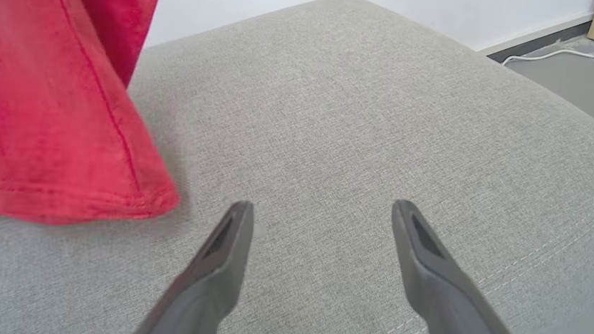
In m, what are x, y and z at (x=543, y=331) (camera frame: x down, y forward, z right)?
(0.110, 0.213, 0.164)

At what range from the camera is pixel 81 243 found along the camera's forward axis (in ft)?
0.765

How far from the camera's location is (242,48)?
0.404 metres

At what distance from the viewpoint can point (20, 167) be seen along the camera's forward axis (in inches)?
9.16

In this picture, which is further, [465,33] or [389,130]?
[465,33]

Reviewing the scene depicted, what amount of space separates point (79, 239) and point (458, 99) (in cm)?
30.3

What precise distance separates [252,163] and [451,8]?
753mm

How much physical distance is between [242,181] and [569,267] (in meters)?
0.233

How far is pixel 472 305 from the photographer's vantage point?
0.067 metres

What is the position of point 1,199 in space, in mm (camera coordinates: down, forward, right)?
(21, 231, -185)

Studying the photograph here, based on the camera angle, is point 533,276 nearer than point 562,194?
Yes

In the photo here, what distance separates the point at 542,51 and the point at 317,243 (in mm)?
1098

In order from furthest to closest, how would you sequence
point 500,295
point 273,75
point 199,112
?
point 273,75 > point 199,112 > point 500,295

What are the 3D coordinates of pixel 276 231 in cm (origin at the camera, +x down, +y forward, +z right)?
(4.1, 22.5, -1.2)

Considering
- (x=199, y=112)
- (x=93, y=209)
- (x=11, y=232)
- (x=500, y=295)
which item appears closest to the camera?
(x=500, y=295)

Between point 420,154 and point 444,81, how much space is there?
0.102 m

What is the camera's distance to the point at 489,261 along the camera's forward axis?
20.7 centimetres

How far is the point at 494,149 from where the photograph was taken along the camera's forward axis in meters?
0.251

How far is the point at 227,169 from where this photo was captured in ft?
0.857

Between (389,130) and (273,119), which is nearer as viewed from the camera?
(389,130)

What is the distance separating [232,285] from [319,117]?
0.217 m

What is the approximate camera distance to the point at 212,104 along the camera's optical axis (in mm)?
320

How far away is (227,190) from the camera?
9.78 inches
